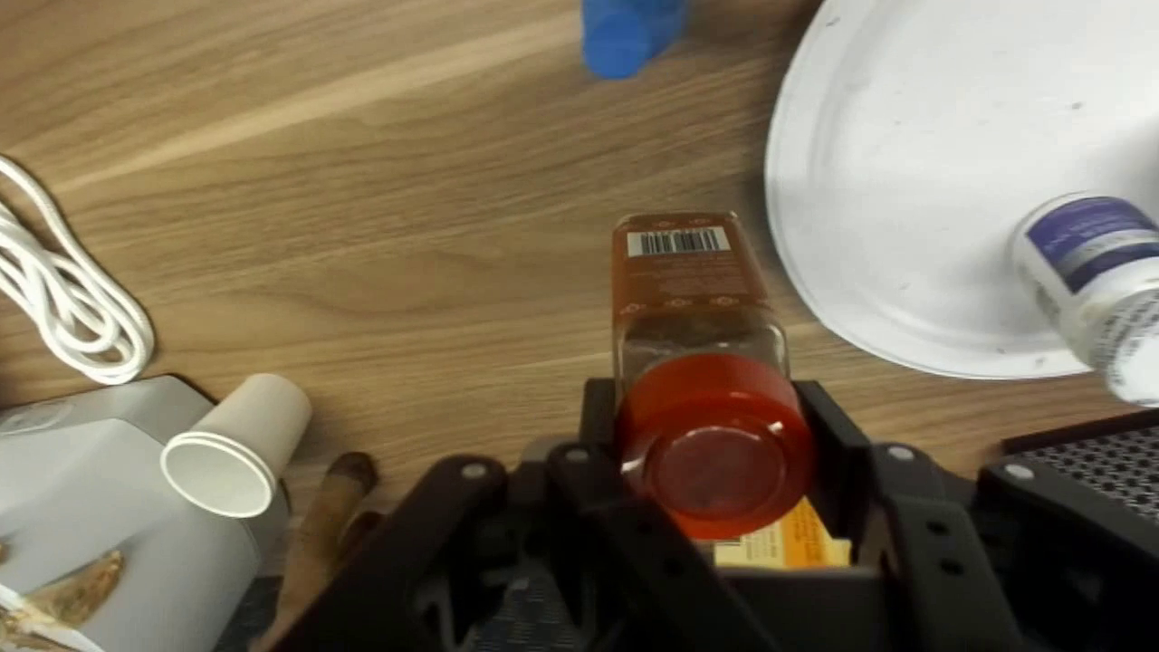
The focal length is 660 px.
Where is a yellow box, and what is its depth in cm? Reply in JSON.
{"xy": [801, 540], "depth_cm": 33.4}
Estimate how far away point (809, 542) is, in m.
0.33
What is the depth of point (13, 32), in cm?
30.3
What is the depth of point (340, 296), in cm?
36.1
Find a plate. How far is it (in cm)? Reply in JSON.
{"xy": [914, 172], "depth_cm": 27.2}
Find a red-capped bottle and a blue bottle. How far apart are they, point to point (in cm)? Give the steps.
Red-capped bottle: at (706, 390), depth: about 13.5 cm
Blue bottle: at (630, 37), depth: about 16.0 cm
Gap across the image: about 8.4 cm
Depth gap = 16.0 - 13.5 = 2.5 cm
Total distance = sqrt(gap across the image^2 + depth gap^2) = sqrt(8.4^2 + 2.5^2) = 8.8 cm
